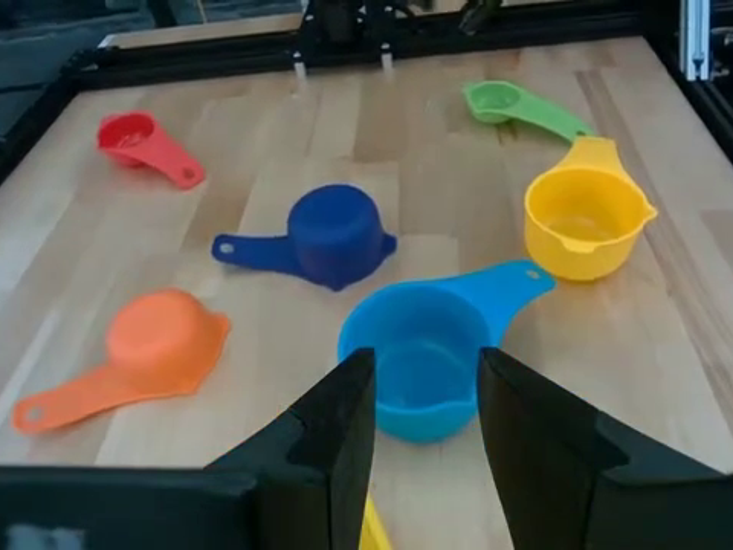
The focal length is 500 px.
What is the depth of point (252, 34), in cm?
65.9
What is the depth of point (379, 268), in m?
0.39
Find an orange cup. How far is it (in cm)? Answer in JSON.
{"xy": [165, 336], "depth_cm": 31.7}
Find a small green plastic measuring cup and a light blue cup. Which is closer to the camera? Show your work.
Small green plastic measuring cup: at (501, 101), depth ~ 48.4 cm
Light blue cup: at (426, 321), depth ~ 31.0 cm
Compare the depths: 31.0 < 48.4
Closer to the camera: light blue cup
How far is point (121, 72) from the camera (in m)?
0.64
